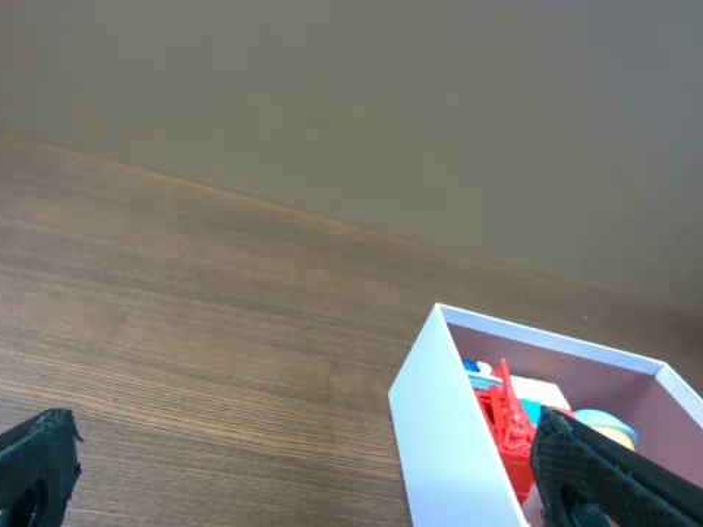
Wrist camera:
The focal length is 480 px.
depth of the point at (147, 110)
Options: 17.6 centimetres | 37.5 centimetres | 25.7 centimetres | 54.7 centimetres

54.7 centimetres

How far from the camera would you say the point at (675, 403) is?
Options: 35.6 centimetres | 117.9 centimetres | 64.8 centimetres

35.6 centimetres

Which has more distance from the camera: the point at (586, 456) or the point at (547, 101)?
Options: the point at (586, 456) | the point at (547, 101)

the point at (547, 101)

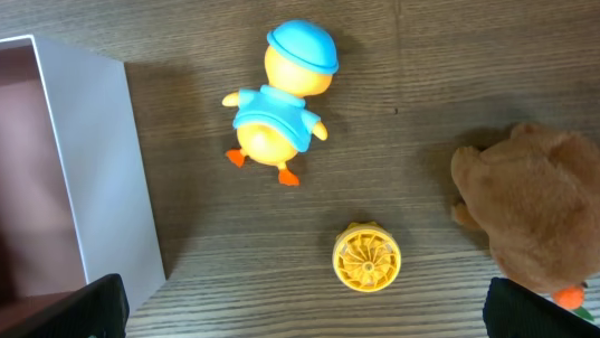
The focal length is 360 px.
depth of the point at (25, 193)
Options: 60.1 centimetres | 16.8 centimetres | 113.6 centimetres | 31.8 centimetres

31.8 centimetres

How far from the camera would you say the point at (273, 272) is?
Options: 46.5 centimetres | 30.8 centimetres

30.8 centimetres

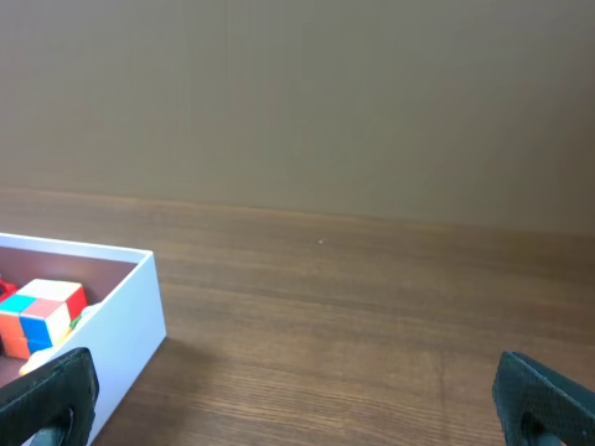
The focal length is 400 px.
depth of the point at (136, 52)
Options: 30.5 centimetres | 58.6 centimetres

58.6 centimetres

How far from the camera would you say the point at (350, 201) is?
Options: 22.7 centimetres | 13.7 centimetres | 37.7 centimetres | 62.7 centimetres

62.7 centimetres

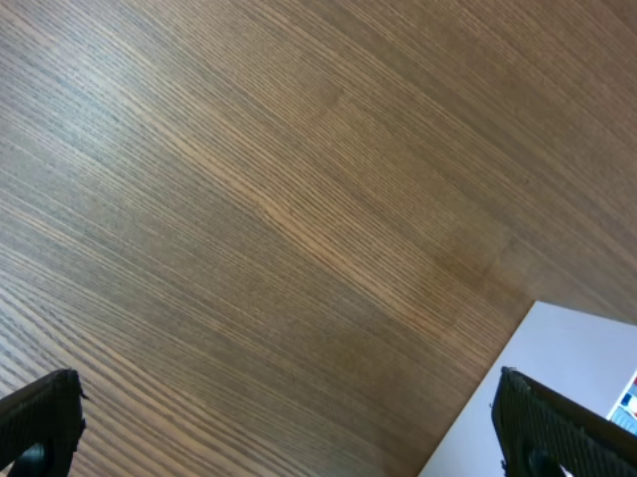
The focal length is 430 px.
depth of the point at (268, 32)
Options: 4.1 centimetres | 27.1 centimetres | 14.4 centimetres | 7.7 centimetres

27.1 centimetres

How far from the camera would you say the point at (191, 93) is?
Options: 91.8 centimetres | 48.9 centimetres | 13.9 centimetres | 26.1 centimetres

26.1 centimetres

